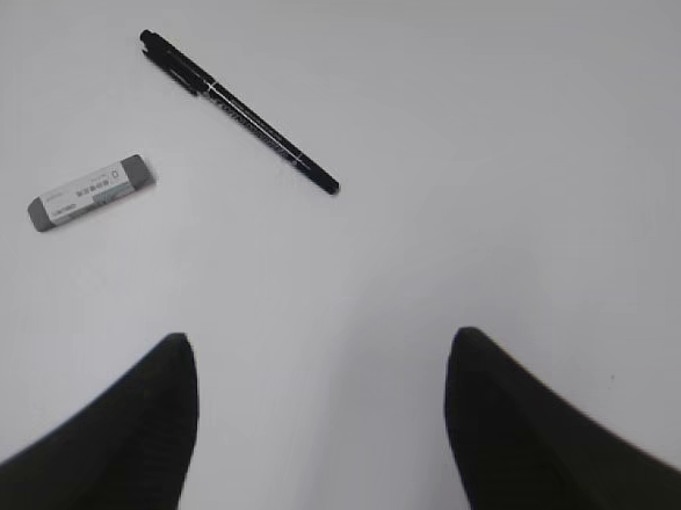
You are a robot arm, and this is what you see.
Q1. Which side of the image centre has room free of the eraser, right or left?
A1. right

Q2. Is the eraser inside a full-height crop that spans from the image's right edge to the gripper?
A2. no

